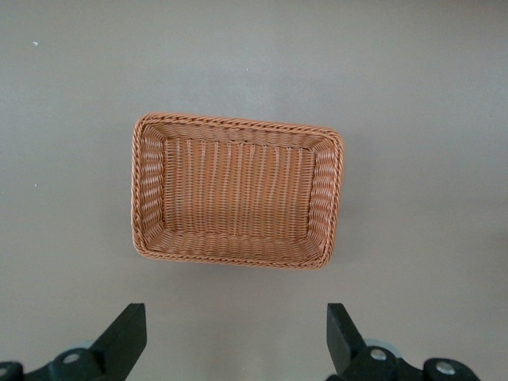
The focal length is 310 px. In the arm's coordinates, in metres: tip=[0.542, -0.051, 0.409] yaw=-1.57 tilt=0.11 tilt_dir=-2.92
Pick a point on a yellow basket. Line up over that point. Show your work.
Yellow basket: pixel (230, 190)
Where the gripper would land: (245, 185)
Error right in the image ≈ -0.028 m
Error up in the image ≈ -0.009 m
Image right, in the arm's axes = (cos(yaw), sin(yaw)) = (cos(-1.57), sin(-1.57)) = (0.001, -1.000)
Image up, in the arm's axes = (-sin(yaw), cos(yaw)) = (1.000, 0.001)
Move = error right * image right + error up * image up = -0.028 * (0.001, -1.000) + (-0.009) * (1.000, 0.001) = (-0.009, 0.028) m
New position = tip + move = (0.542, -0.051) + (-0.009, 0.028) = (0.533, -0.023) m
Distance to move = sqrt((-0.009)^2 + 0.028^2) = 0.029 m
Lined up before the move (within 0.02 m)? 0.029 >= 0.02, so no
